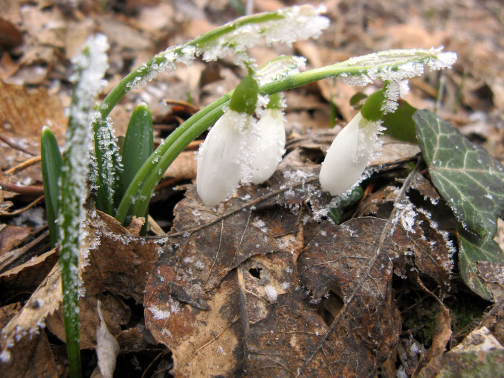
### How far back from the lens is the second white snowdrop flower near 228,147? Round it.
9 centimeters

### How far back from the lens is the narrow green leaf near 136,148? Round it.
10 centimeters

### How far back from the lens is the green flower stem near 213,114? Round it.
9 centimeters

### How far back from the lens is the spot at 371,105? Round it.
9 centimeters

### How far back from the lens is the spot at 186,162? Round it.
13 centimeters

### How far back from the lens is the spot at 201,47? Round it.
8 centimeters

### i need the depth for the spot at 263,185
Round it.
12 centimeters

